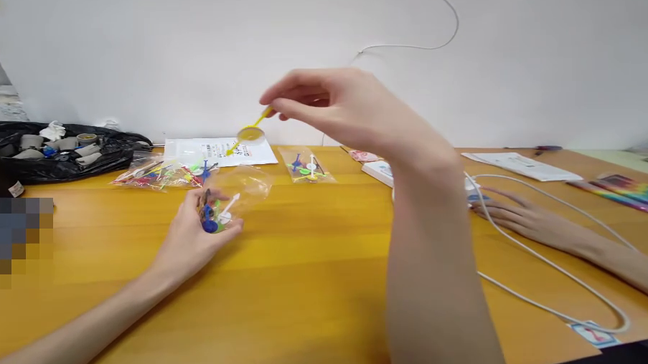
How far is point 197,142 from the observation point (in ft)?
1.73

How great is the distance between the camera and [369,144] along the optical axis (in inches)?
6.59

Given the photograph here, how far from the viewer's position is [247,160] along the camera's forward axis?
0.54 m

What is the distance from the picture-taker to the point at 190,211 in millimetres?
261

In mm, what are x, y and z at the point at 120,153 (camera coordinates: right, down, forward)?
(-416, -70, 373)

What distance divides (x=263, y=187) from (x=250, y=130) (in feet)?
0.38

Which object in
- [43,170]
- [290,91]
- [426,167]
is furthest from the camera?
[43,170]

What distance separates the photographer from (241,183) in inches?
11.51

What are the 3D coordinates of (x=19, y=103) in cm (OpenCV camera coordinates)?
(-67.8, -22.5, 31.4)

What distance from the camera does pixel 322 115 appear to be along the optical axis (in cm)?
17.1

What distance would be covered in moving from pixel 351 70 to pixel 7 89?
0.83 m

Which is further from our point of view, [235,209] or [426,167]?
[235,209]

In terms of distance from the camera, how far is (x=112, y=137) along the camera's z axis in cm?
39.7

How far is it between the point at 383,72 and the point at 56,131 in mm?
845

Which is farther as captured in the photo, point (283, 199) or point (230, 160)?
point (230, 160)

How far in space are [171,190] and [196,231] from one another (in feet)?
0.65

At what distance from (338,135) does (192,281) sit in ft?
0.94

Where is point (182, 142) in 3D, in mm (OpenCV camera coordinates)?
(-365, -132, 513)

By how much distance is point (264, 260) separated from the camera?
0.32 meters

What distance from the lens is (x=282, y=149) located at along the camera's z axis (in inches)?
23.38

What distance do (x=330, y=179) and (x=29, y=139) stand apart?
68.0 cm

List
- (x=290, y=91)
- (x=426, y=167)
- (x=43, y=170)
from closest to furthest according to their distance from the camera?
(x=426, y=167)
(x=290, y=91)
(x=43, y=170)
